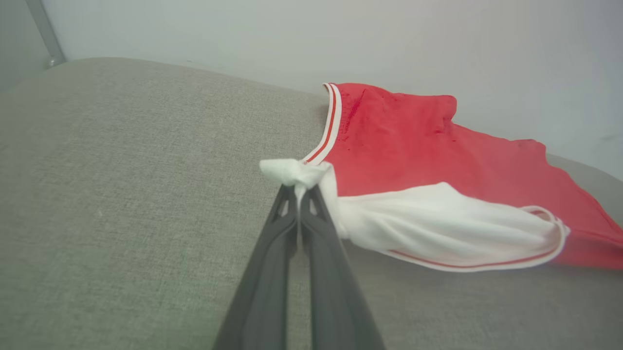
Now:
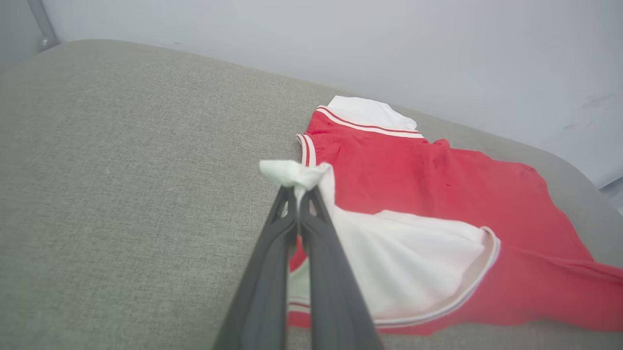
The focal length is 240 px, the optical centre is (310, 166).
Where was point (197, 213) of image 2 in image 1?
[212, 268]
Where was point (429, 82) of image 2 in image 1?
[457, 94]
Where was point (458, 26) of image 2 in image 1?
[489, 33]
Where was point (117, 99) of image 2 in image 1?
[118, 122]
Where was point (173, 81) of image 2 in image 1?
[183, 100]
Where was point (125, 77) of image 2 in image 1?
[129, 97]
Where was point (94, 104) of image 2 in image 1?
[91, 129]
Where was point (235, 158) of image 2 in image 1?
[256, 191]
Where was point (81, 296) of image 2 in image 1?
out of view
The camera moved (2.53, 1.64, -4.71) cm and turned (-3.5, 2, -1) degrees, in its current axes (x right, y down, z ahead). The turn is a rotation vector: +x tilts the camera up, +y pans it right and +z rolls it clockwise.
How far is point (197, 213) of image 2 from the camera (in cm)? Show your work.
Match in image 1: (212, 268)
Lens distortion: small
With the camera's turn undone = (212, 268) rotated by (3.5, -2, 1) degrees = (203, 251)
Shift in y = 251 - 213 = 38 px
Pixels from centre = 251 - 166 = 85 px
Depth = (focal length * move down - pixels from centre * move ahead) / shift = (240 * 1.64 - 85 * (-4.71)) / 38 = (393.6 - (-400.35)) / 38 = 793.95 / 38 = 20.9 cm
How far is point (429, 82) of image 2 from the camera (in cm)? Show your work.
Match in image 1: (457, 94)
Lens distortion: small
With the camera's turn undone = (457, 94) rotated by (3.5, -2, 1) degrees = (450, 82)
Shift in x = 450 - 429 = 21 px
Pixels from centre = 450 - 310 = 140 px
Depth = (focal length * move right - pixels from centre * move ahead) / shift = (240 * 2.53 - 140 * (-4.71)) / 21 = (607.2 - (-659.4)) / 21 = 1266.6 / 21 = 60.3 cm
